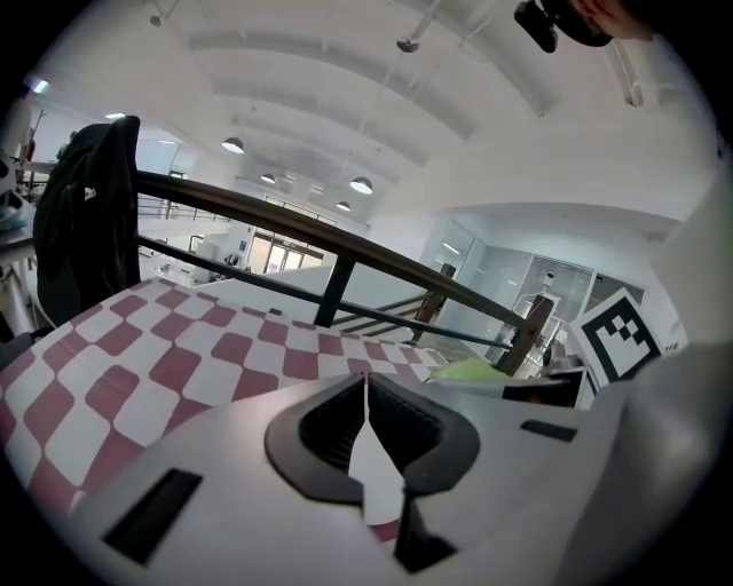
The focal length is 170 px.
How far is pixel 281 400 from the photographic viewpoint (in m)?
0.066

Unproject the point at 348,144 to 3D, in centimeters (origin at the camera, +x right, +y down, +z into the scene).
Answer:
(-40.1, -362.6, 348.8)

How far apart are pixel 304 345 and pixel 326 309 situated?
0.640 feet

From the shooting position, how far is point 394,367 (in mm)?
439

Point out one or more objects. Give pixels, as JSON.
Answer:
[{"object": "white vaulted ceiling", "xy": [345, 68]}]

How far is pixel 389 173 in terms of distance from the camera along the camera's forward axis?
422.1cm

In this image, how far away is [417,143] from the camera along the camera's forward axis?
288.1cm

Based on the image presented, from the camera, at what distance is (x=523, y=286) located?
8.843 ft

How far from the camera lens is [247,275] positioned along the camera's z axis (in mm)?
487

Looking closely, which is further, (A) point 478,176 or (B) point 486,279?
(B) point 486,279

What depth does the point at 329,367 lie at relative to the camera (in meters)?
0.348

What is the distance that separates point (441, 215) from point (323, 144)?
11.824 feet

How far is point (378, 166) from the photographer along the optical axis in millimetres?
4073

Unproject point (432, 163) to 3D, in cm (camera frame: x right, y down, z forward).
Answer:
(148.5, -285.9, 316.8)

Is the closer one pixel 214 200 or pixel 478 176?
pixel 214 200

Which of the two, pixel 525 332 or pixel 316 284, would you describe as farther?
pixel 316 284

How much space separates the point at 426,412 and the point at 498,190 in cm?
260.5

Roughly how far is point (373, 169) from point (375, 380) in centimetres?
546.9
